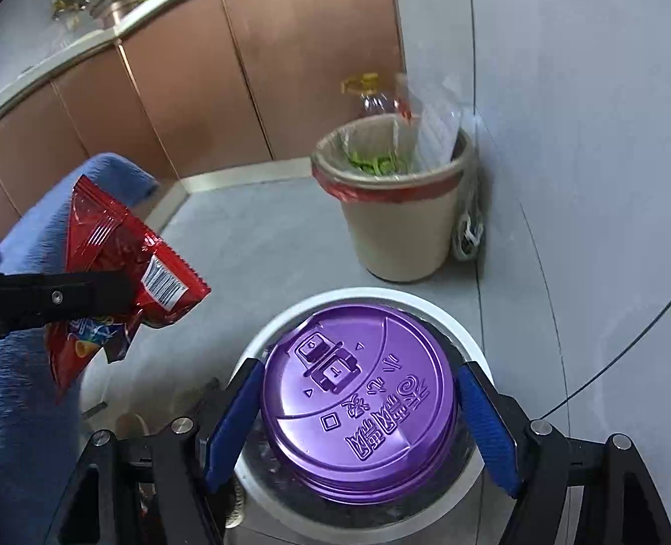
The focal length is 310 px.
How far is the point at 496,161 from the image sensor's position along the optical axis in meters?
0.407

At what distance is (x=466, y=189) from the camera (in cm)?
50.3

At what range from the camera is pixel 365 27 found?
0.576 meters

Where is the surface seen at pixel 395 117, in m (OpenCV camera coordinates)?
(0.113, -0.310, 0.546)

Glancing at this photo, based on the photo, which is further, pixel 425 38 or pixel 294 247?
pixel 294 247

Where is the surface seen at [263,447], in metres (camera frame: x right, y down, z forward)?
(-0.073, 0.166, 0.256)

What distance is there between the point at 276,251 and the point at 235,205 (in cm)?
32.5

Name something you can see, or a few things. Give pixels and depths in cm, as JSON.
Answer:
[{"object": "red snack wrapper", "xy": [116, 253], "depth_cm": 10.9}, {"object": "purple cup lid", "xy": [360, 403], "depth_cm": 9.9}, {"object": "white-rimmed bin", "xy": [454, 323], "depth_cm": 26.8}]

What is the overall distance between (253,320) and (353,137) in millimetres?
441

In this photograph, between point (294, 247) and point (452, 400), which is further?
point (294, 247)

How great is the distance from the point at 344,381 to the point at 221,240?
33.75 inches

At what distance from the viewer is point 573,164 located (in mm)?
166

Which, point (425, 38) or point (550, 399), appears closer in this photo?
point (550, 399)

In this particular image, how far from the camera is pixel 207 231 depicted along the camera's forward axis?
0.931 m

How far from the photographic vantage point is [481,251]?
564 millimetres

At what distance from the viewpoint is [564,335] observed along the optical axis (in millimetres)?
187

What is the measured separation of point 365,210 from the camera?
492mm

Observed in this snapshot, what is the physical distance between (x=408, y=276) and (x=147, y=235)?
21.77 inches
